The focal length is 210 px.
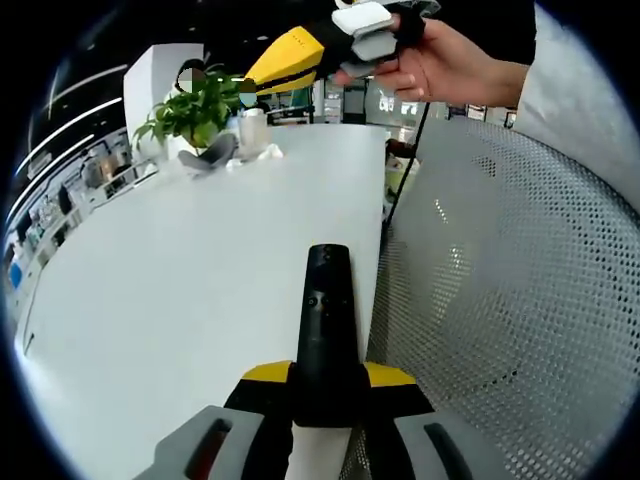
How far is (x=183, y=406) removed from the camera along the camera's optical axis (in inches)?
3.55

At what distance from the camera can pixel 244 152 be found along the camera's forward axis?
512 mm

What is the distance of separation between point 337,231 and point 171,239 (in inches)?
9.21

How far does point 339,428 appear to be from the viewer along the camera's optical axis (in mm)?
87

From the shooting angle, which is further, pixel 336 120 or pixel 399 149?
pixel 336 120

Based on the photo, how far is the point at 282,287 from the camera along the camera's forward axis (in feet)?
0.581

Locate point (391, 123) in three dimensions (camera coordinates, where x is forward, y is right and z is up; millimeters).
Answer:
(4596, 1598, 3532)

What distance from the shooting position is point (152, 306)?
5.96 inches

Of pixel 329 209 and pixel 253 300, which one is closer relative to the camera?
pixel 253 300

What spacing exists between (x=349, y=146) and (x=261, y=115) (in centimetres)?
29.3

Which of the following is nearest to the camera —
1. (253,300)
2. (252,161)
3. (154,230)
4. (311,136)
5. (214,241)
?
(253,300)

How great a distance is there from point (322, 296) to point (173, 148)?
1.346 meters

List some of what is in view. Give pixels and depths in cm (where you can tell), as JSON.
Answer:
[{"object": "white perforated panel", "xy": [500, 290]}, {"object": "white table", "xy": [180, 271], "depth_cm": 18.9}, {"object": "potted plant", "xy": [190, 111], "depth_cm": 37.3}, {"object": "remote control", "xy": [325, 320], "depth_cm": 11.8}, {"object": "white cup", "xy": [253, 128], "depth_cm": 46.2}]

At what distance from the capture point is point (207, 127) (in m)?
0.429

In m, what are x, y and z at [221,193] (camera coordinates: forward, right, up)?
(0.341, -0.203, 0.118)

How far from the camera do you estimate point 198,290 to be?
171 mm

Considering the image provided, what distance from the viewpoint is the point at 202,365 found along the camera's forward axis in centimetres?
11.8

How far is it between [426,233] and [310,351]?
0.477ft
